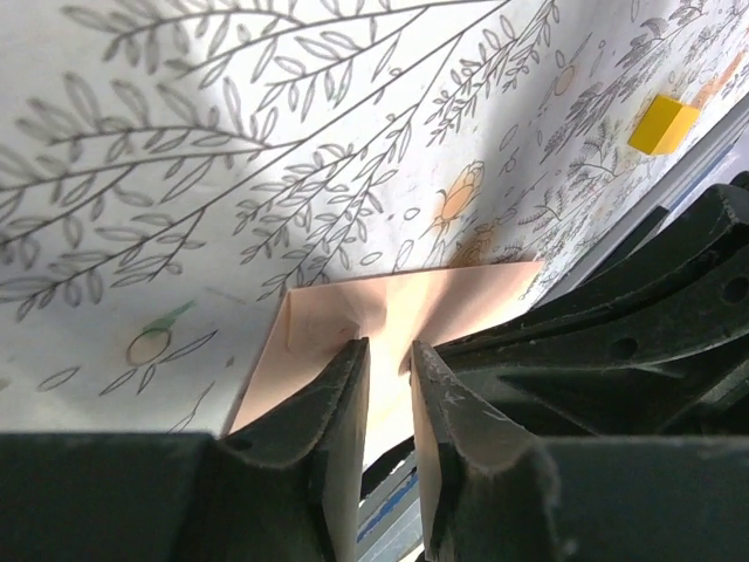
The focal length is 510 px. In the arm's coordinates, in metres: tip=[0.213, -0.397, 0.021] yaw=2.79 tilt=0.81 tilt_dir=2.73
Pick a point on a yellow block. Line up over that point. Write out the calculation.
Yellow block: pixel (661, 131)
Where the gripper would land: (367, 334)
Offset right in the picture ≈ 0.174 m
Offset up in the picture ≈ -0.009 m (measured parallel to the ground, though from here the point appears above the landing spot)
Picture right, in the arm's axes = (cos(yaw), sin(yaw)) = (cos(2.79), sin(2.79)) = (-0.939, 0.344)
Picture up, in the arm's axes = (-sin(yaw), cos(yaw)) = (-0.344, -0.939)
Move = offset right × picture right + offset up × picture up = 0.174 × (-0.939, 0.344) + (-0.009) × (-0.344, -0.939) = (-0.160, 0.068) m
New position = tip + move = (0.213, -0.397) + (-0.160, 0.068) = (0.053, -0.329) m
Distance to move = √((-0.160)² + 0.068²) = 0.174 m
Already lined up (within 0.02 m)? 0.174 ≥ 0.02, so no
